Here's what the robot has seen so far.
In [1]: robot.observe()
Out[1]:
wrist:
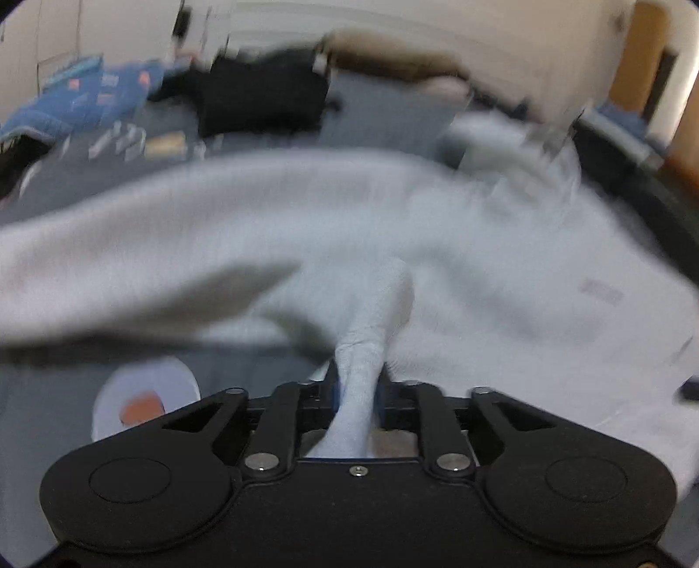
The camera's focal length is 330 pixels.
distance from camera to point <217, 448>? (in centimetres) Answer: 6.6
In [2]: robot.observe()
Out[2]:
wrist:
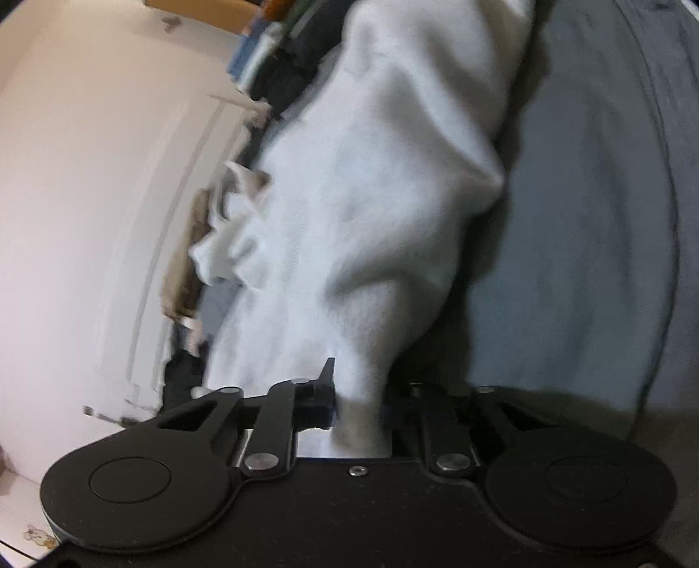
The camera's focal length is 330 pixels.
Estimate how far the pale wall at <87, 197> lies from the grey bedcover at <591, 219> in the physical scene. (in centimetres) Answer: 207.5
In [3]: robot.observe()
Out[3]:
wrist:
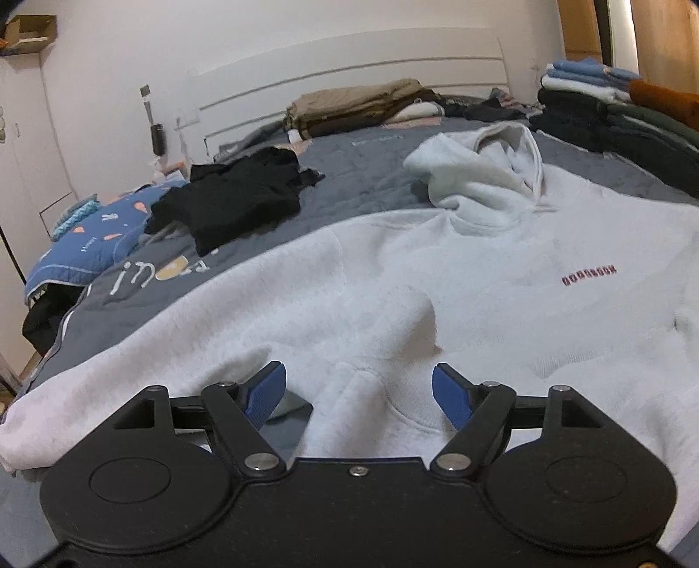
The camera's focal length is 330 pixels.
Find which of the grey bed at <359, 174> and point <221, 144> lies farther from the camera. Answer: point <221, 144>
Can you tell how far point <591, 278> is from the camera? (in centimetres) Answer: 26.3
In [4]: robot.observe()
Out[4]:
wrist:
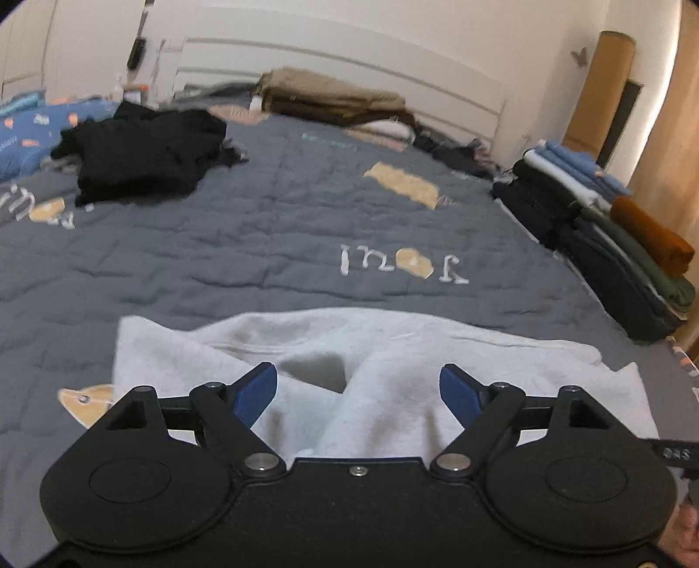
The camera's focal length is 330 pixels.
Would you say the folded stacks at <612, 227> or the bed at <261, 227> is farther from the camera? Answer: folded stacks
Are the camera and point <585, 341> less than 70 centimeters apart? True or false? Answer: true
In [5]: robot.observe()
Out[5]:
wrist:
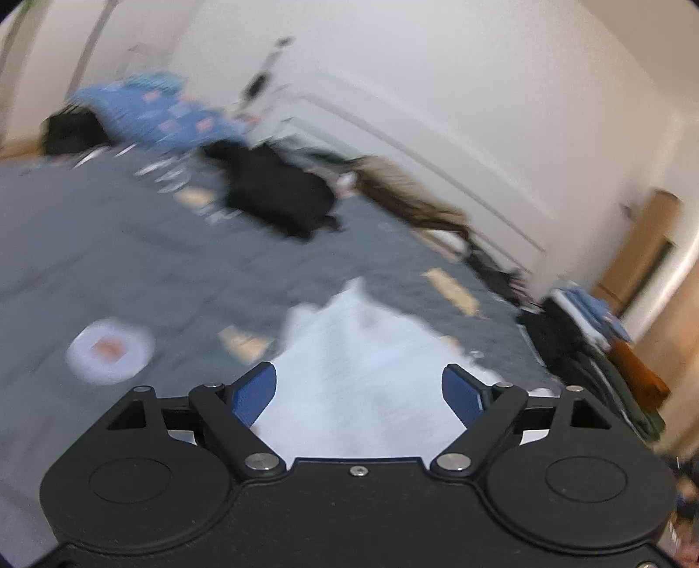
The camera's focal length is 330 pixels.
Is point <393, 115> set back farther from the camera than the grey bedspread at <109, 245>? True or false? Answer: true
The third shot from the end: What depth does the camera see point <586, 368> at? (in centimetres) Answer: 18.2
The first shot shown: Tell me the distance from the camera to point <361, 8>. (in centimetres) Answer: 118.2
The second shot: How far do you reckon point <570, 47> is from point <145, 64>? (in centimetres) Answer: 230.1
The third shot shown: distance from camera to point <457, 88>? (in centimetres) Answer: 146.9
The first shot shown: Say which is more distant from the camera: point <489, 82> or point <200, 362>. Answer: point <489, 82>
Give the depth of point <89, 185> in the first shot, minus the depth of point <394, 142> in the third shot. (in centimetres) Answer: -61.0
